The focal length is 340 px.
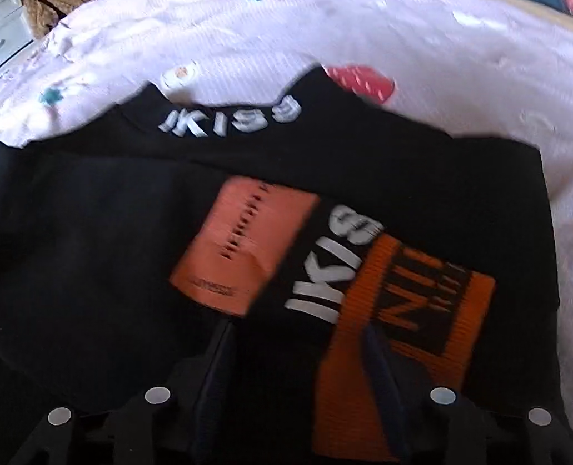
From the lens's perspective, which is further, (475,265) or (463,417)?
(475,265)

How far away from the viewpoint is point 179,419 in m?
0.068

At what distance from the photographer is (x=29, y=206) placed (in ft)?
0.576

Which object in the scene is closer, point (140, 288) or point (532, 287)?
point (532, 287)

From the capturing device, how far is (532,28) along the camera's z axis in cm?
30.6

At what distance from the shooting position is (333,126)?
0.629 ft

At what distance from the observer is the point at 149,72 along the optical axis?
288 millimetres

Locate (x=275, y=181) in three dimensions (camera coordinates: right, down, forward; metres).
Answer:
(-0.005, -0.025, 0.165)

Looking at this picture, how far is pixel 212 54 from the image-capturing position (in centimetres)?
29.2

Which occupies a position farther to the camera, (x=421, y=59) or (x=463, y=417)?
(x=421, y=59)

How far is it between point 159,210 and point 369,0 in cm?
40.6

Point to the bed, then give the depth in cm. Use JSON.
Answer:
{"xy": [496, 65], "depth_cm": 25.6}

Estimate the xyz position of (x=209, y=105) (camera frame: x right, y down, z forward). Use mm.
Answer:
(-55, -90, 227)

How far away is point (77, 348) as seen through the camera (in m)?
0.123

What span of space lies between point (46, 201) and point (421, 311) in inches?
8.47

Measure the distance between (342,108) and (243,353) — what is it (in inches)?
6.07

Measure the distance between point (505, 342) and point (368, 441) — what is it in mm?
61

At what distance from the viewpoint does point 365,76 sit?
0.784ft
